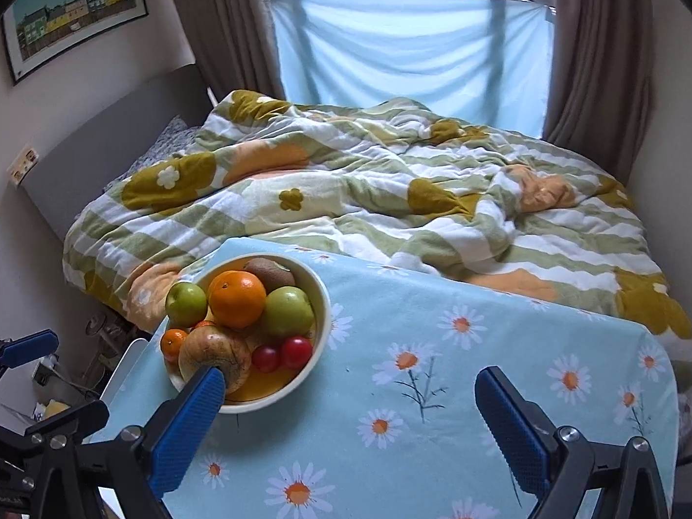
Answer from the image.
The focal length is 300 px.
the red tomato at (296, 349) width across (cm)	3
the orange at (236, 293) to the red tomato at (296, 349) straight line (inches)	3
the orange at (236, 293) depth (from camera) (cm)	26
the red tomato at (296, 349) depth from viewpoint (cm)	28
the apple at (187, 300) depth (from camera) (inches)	12
